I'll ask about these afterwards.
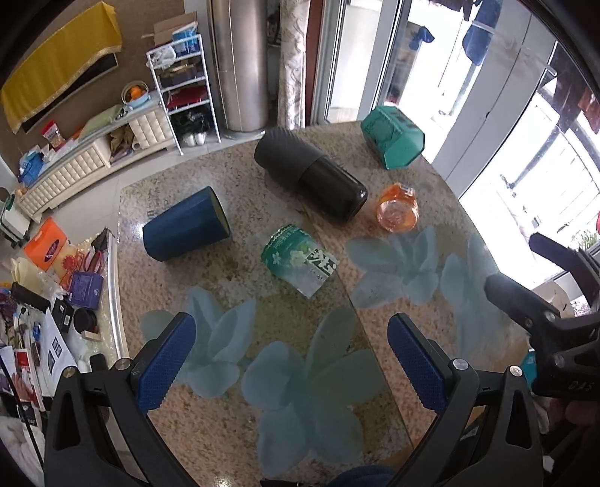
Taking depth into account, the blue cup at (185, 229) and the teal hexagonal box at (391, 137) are 36.0 centimeters apart.
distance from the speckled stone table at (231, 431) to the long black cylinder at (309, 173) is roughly 35.9 centimeters
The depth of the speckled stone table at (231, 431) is 21.5 centimeters.
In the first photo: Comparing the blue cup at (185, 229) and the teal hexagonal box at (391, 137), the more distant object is the teal hexagonal box.
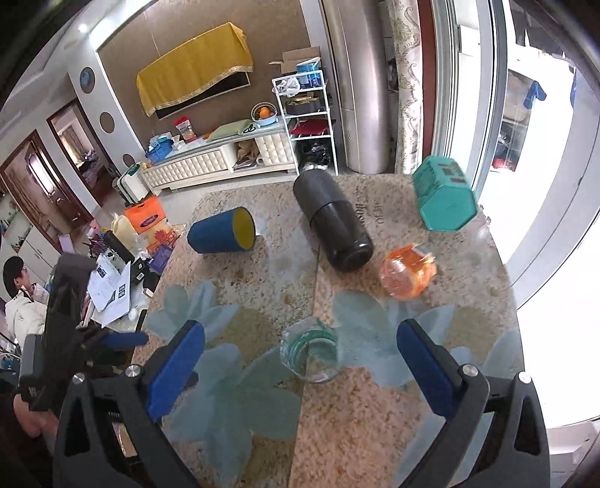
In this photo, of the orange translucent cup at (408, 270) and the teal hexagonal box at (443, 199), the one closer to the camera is the orange translucent cup.
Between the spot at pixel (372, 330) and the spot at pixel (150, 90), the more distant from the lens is the spot at pixel (150, 90).
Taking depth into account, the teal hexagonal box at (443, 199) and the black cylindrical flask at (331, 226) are 17.9 centimeters apart.
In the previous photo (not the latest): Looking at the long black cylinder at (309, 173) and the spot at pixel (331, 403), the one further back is the long black cylinder at (309, 173).
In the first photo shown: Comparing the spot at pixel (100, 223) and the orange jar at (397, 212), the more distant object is the spot at pixel (100, 223).
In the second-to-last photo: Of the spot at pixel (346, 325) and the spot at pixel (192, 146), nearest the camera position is the spot at pixel (346, 325).
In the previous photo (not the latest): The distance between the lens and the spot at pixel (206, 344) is 26.4 centimeters.
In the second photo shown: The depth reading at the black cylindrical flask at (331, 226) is 31.4 centimeters.
